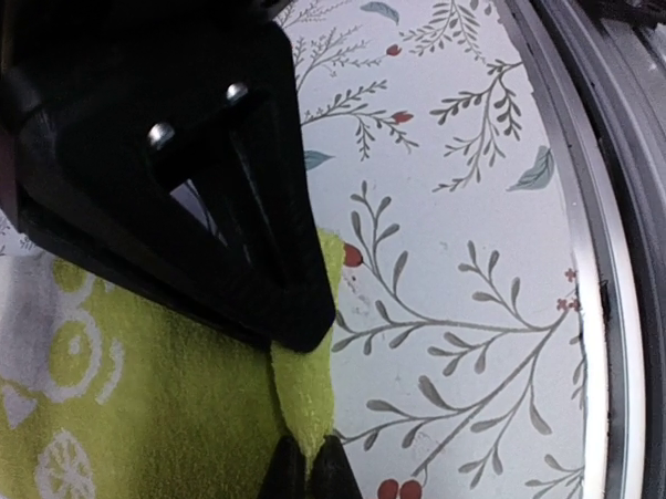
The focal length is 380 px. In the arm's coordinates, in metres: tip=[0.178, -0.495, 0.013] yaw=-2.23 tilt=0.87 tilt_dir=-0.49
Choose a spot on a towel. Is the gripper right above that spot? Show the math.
Towel: pixel (111, 414)
Spot straight below the gripper: (315, 448)
Error right in the picture ≈ -0.068 m
Error up in the picture ≈ 0.005 m
Picture right, in the arm's axes = (cos(yaw), sin(yaw)) = (cos(-2.23), sin(-2.23)) = (-0.612, -0.790)
Picture up, in the arm's axes = (-sin(yaw), cos(yaw)) = (0.790, -0.612)
Move = error right × picture right + error up × picture up = -0.068 × (-0.612, -0.790) + 0.005 × (0.790, -0.612) = (0.046, 0.051) m
Goal = tip + move = (0.178, -0.495) + (0.046, 0.051) = (0.224, -0.444) m
Distance to move = √(0.046² + 0.051²) = 0.069 m
Lined up (within 0.02 m)? 0.069 ≥ 0.02, so no
